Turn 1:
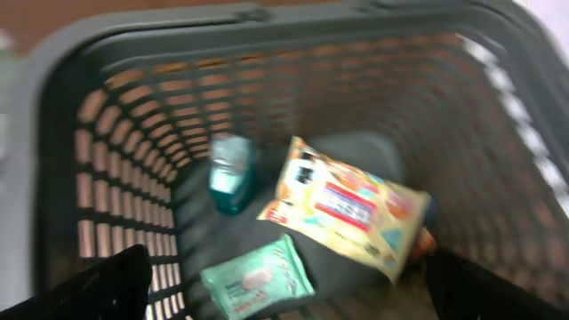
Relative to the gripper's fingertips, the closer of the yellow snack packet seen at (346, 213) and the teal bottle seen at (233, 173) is the teal bottle.
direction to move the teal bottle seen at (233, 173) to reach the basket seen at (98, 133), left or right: left
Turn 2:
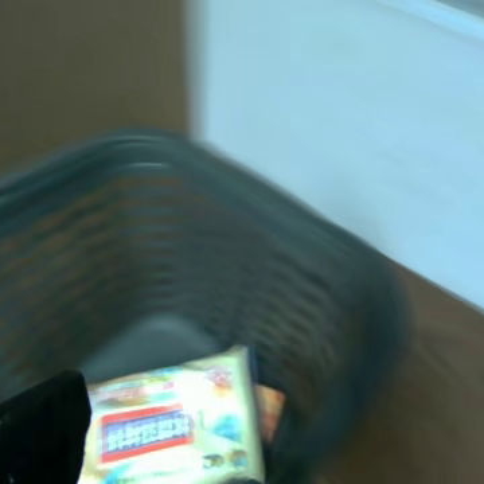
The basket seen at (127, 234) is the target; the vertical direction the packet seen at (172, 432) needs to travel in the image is up.
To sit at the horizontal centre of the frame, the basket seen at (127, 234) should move right.
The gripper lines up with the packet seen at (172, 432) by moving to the left.
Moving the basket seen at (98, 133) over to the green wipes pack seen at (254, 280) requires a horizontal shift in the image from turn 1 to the right.
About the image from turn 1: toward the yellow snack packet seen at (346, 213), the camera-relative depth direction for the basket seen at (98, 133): farther
